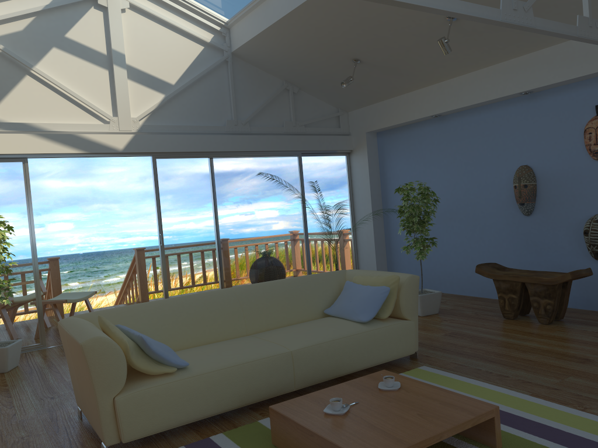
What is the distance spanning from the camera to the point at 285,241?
6919 mm

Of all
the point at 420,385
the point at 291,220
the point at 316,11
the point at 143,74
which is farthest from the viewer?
the point at 291,220

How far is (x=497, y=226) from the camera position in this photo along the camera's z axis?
5802 millimetres

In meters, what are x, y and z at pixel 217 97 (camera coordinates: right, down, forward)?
(-1.02, -1.58, 6.46)

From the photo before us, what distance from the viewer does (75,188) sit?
38.3 ft

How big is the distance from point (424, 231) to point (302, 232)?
221 centimetres

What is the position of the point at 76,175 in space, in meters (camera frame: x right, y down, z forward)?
(-5.02, -1.10, 11.68)

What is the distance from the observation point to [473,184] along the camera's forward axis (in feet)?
19.8

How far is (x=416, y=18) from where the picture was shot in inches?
195

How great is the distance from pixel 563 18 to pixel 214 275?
4.52m

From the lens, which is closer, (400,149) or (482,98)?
(482,98)

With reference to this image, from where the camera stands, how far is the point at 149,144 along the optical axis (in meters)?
5.89

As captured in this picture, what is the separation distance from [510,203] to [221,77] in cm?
375

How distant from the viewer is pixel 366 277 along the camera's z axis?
4.10 metres

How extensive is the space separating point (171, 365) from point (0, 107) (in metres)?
3.76

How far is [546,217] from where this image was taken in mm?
5306

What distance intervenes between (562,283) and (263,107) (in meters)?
4.09

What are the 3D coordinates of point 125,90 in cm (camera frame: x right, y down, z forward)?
(-194, -149, 579)

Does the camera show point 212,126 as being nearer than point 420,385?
No

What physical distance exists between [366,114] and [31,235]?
14.6 ft

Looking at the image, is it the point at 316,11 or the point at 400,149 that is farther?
the point at 400,149

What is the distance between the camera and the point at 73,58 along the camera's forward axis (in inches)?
219

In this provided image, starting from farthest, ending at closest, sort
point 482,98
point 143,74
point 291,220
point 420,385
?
point 291,220 → point 143,74 → point 482,98 → point 420,385
